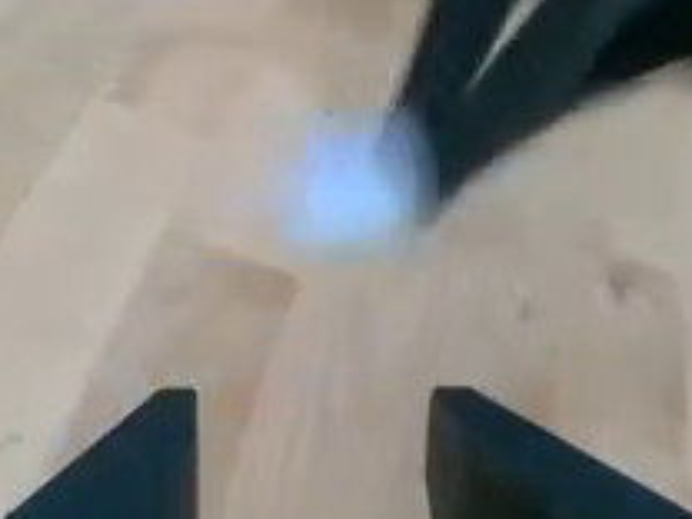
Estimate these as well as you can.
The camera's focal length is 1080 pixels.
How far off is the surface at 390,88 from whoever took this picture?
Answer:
45.7 cm
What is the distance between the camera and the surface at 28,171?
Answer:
35.4 cm
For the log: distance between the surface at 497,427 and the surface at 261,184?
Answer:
29.8 cm
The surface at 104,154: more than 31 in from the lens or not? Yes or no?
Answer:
no
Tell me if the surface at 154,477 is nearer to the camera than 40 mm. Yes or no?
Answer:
no
